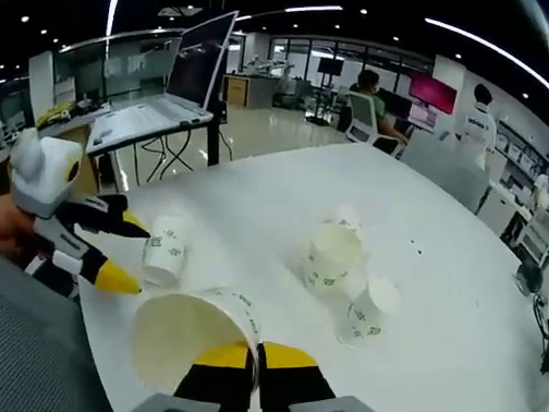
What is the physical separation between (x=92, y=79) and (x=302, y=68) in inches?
189.38

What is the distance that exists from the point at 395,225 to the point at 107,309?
1.992 ft

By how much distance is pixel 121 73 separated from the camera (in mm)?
3539

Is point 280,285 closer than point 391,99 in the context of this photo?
Yes

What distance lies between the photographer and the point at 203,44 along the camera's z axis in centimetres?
42.5

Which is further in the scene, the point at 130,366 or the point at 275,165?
the point at 275,165

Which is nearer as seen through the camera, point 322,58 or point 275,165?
point 275,165

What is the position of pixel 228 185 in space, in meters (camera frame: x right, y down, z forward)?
(-0.107, -0.048, 0.525)

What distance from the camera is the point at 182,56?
52.0 cm

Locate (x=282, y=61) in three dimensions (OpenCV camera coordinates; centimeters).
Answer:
(24.9, -323.2, 435.6)

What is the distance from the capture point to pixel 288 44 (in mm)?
4760

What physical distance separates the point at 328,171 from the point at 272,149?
6.658ft

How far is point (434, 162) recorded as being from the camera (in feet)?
2.78

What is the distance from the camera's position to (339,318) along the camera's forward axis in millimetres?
285

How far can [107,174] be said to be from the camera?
1.64 m

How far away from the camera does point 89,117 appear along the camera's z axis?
1.13 m

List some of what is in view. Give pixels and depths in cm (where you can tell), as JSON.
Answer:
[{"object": "grey mesh chair", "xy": [13, 365]}, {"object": "laptop", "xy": [196, 69], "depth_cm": 44.4}]

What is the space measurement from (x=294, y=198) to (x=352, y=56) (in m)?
5.47
